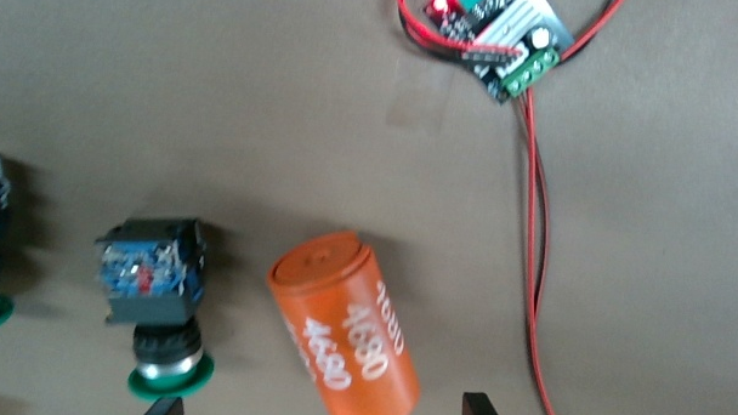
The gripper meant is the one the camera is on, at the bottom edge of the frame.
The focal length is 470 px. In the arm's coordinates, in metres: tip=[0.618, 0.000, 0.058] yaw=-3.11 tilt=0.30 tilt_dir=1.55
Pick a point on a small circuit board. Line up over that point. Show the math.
Small circuit board: pixel (490, 4)
Spot straight below the gripper: (331, 352)
Offset right in the image ≈ 0.062 m
Offset up in the image ≈ 0.129 m
Image right, in the arm's axes = (cos(yaw), sin(yaw)) = (cos(-3.11), sin(-3.11)) = (-1.000, -0.032)
Image up, in the arm's axes = (-sin(yaw), cos(yaw)) = (0.032, -1.000)
Move = offset right × image right + offset up × image up = 0.062 × (-1.000, -0.032) + 0.129 × (0.032, -1.000) = (-0.058, -0.131) m
Target = tip + move = (0.618, 0.000) + (-0.058, -0.131) = (0.560, -0.131) m
Distance to move = √((-0.058)² + (-0.131)²) = 0.143 m
Lined up before moving (within 0.02 m)? 0.143 ≥ 0.02, so no
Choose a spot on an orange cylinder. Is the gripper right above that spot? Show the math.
Orange cylinder: pixel (329, 289)
Spot straight below the gripper: (331, 352)
Offset right in the image ≈ 0.001 m
Offset up in the image ≈ 0.029 m
Image right, in the arm's axes = (cos(yaw), sin(yaw)) = (cos(-3.11), sin(-3.11)) = (-1.000, -0.032)
Image up, in the arm's axes = (-sin(yaw), cos(yaw)) = (0.032, -1.000)
Move = offset right × image right + offset up × image up = 0.001 × (-1.000, -0.032) + 0.029 × (0.032, -1.000) = (0.000, -0.029) m
Target = tip + move = (0.618, 0.000) + (0.000, -0.029) = (0.618, -0.029) m
Distance to move = √(0.000² + (-0.029)²) = 0.029 m
Lined up (within 0.02 m)? 0.029 ≥ 0.02, so no
